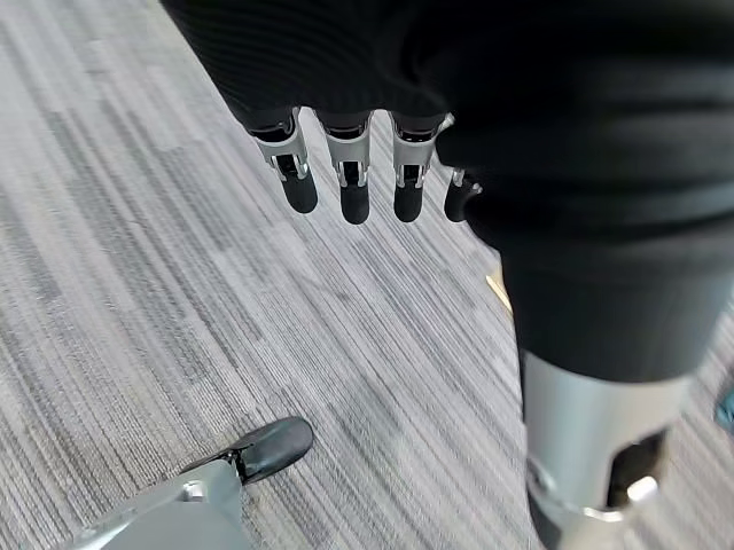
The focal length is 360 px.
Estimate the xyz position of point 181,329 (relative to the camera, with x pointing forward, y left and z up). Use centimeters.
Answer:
(59.1, 31.7, -5.6)

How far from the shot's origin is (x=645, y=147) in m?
0.046

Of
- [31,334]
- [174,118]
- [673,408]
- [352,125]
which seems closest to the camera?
[673,408]

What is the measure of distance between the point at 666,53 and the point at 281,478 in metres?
0.622

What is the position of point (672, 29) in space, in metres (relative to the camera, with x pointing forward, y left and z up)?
(0.041, -0.034, 0.031)

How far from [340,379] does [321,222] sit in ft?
0.983

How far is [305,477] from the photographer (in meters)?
0.559

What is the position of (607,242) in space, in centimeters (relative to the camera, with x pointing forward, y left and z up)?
(5.2, -3.4, 0.8)

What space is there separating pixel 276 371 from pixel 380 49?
586 mm

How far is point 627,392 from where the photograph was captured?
0.062m

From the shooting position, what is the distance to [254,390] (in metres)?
0.583

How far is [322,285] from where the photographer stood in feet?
2.157

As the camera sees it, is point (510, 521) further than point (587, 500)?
Yes

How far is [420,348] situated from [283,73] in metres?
0.611

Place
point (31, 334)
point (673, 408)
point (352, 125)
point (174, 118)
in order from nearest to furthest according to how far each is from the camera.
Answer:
point (673, 408)
point (352, 125)
point (31, 334)
point (174, 118)

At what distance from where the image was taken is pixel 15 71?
68.4 centimetres

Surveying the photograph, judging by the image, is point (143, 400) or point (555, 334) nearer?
point (555, 334)

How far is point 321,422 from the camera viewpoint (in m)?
0.587

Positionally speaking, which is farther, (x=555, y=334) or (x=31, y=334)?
(x=31, y=334)

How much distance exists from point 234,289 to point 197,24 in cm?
60.0

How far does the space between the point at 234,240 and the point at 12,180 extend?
1.274ft

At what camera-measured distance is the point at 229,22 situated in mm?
64

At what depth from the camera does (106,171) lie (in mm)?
653
